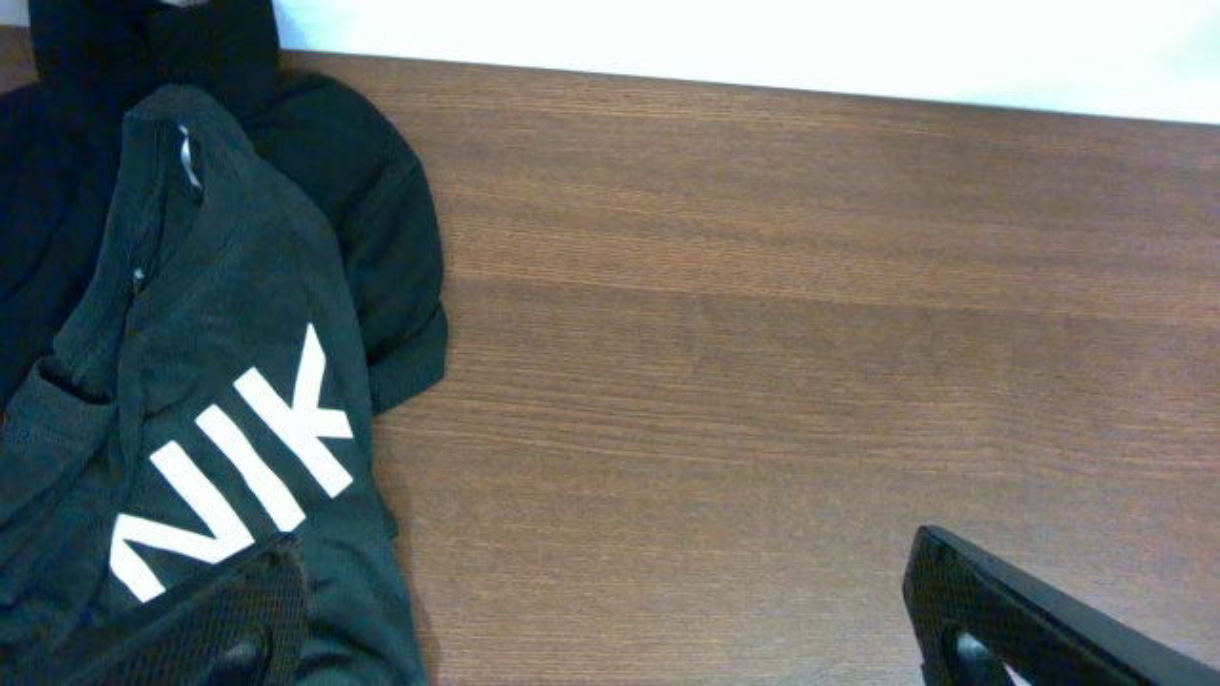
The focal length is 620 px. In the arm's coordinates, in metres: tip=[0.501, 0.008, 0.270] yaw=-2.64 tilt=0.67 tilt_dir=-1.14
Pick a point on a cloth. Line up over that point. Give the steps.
Cloth: at (187, 435)
Where the gripper would land: (582, 497)
Offset right in the picture ≈ -0.219 m
Offset up in the picture ≈ 0.032 m
Picture right, in the arm's axes = (cos(yaw), sin(yaw)) = (cos(-2.64), sin(-2.64)) = (-0.877, -0.481)
Picture up, in the arm's axes = (-sin(yaw), cos(yaw)) = (0.481, -0.877)
Move = offset right × picture right + offset up × picture up = -0.219 × (-0.877, -0.481) + 0.032 × (0.481, -0.877) = (0.207, 0.077) m
New position = tip + move = (0.501, 0.008) + (0.207, 0.077) = (0.708, 0.085) m
Distance to move = √(0.207² + 0.077²) = 0.221 m
Already lined up (within 0.02 m)? 0.221 ≥ 0.02, so no
